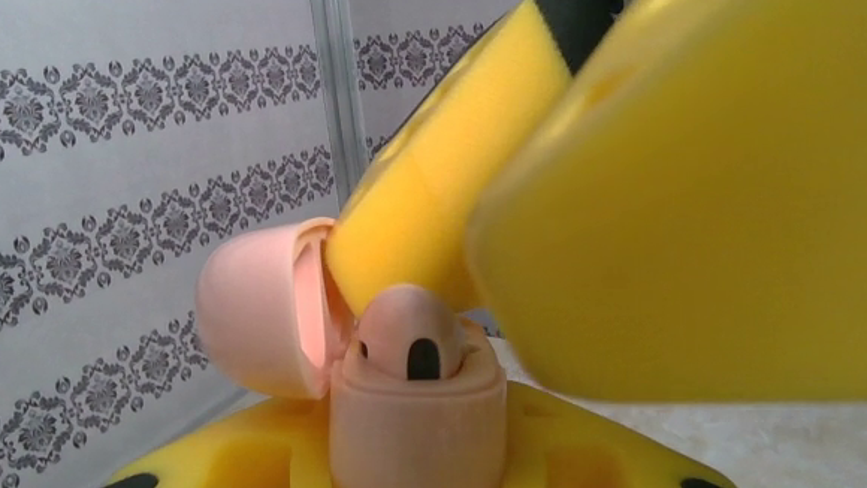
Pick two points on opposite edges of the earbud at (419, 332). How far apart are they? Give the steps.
True size ≈ 1.2 cm
Opposite edges: (358, 332), (462, 332)
Size in the image = 462 - 358 = 104 px
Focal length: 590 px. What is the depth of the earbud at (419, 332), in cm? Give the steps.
Distance from the camera = focal length · true size / size in the image = 590 · 1.2 / 104 = 6.8 cm
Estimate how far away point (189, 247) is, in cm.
62.8
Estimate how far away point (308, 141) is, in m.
0.783
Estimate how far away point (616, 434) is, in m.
0.070
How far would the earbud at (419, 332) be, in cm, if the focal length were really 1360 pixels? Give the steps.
Distance from the camera = focal length · true size / size in the image = 1360 · 1.2 / 104 = 15.7 cm
